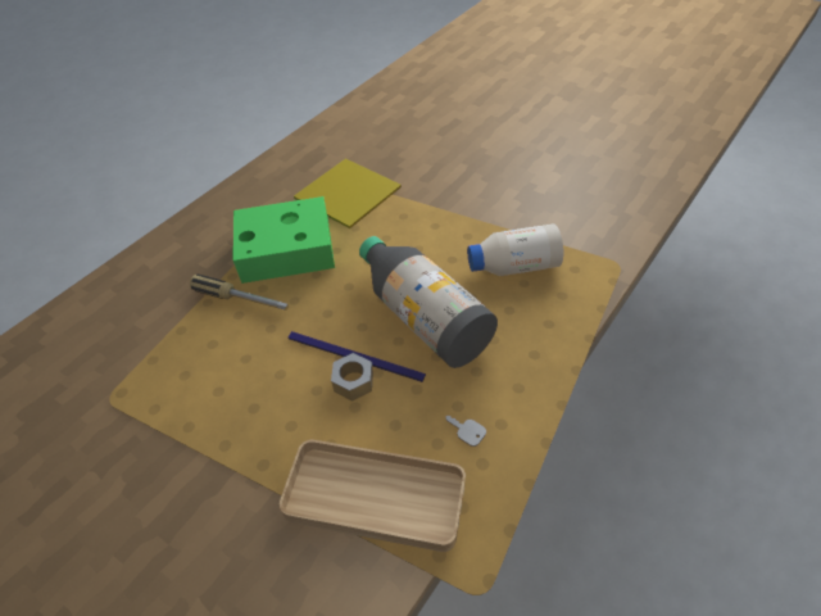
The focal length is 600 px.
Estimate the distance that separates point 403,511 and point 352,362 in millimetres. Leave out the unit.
158
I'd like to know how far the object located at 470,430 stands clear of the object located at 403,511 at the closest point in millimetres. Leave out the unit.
30
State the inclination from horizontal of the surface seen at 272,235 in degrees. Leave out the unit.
0
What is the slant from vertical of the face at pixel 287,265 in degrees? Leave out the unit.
0
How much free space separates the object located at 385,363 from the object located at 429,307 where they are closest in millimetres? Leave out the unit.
22
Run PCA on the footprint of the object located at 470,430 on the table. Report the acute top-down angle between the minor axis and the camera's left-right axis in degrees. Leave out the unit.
49
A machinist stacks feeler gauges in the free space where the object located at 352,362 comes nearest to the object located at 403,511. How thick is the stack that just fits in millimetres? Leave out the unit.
56
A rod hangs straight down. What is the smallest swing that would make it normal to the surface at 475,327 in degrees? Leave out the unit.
89
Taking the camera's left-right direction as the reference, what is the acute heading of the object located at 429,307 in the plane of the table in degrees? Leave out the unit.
52
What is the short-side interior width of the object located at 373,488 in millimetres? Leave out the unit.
67
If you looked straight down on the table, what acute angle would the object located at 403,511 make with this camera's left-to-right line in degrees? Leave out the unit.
12
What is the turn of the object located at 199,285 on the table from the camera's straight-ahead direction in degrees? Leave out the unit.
66
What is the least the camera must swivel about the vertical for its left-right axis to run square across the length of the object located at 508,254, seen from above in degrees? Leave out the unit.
83
